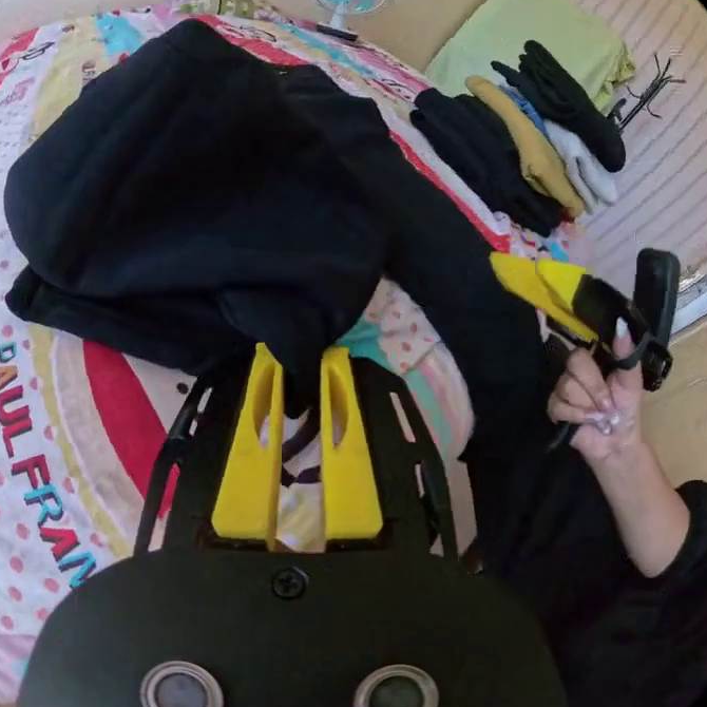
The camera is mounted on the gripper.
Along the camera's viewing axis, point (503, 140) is 0.423 metres out.
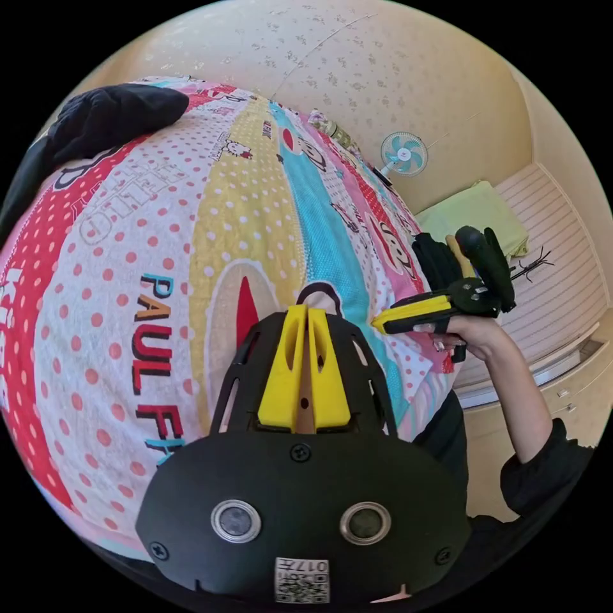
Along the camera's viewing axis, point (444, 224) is 1.352 metres out.
